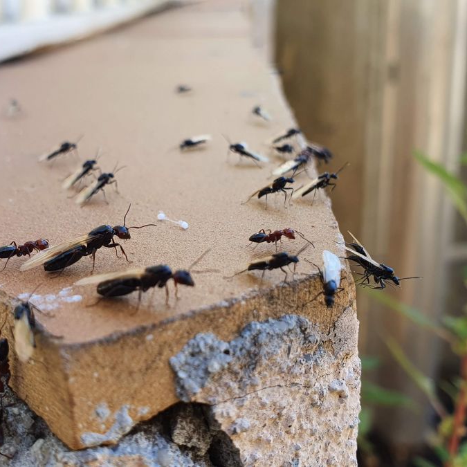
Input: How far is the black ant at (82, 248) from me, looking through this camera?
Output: Maybe 10.6 cm.
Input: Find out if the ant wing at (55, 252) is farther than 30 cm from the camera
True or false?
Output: false
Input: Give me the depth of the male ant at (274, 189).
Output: Maybe 12.3 cm.
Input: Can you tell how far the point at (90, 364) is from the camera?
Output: Estimated at 9.0 cm.
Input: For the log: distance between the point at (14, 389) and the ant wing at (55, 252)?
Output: 1.7 cm or so.
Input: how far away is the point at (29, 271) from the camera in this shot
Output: Roughly 10.6 cm.
